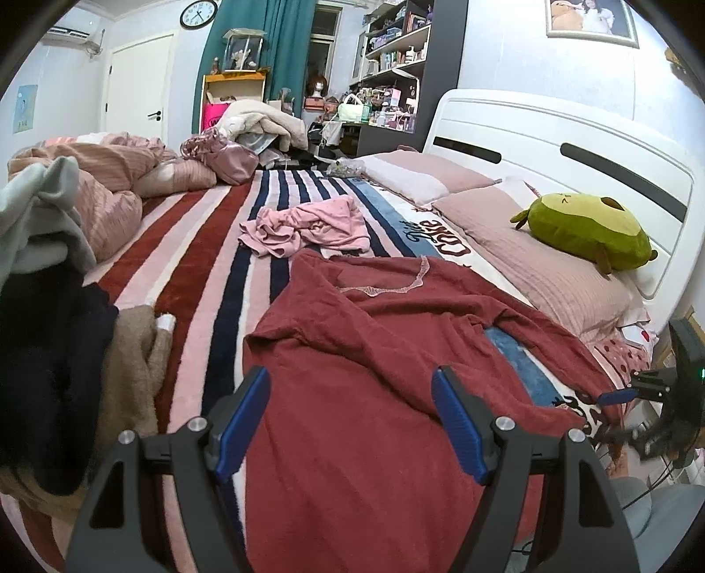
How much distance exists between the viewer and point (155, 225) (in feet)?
1.731

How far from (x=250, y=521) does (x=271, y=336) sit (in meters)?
0.189

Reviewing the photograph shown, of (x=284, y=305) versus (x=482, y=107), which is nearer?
(x=284, y=305)

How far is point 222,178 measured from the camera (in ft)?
2.744

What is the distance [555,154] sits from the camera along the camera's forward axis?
66.8 cm

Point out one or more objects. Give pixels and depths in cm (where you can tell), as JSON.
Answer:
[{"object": "white headboard", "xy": [551, 141], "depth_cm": 66.9}, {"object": "green avocado plush", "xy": [586, 229]}, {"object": "crumpled pink garment", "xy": [309, 227], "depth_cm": 54.6}]

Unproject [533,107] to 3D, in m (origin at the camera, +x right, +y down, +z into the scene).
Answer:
(0.737, -0.781, 0.697)

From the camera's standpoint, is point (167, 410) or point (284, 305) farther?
point (284, 305)

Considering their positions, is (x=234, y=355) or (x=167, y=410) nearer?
(x=167, y=410)

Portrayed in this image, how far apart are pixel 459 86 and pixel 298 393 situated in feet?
6.086

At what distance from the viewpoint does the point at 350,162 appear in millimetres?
1152

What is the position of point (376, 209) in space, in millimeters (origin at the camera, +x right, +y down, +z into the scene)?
(79, -282, 809)

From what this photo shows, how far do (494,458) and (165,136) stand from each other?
326.5cm

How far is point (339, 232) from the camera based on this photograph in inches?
22.00

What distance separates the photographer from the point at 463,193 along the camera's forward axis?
0.802 metres

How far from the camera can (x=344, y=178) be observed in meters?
1.142

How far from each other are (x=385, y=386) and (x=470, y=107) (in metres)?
1.421

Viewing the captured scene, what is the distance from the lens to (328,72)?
212.7cm
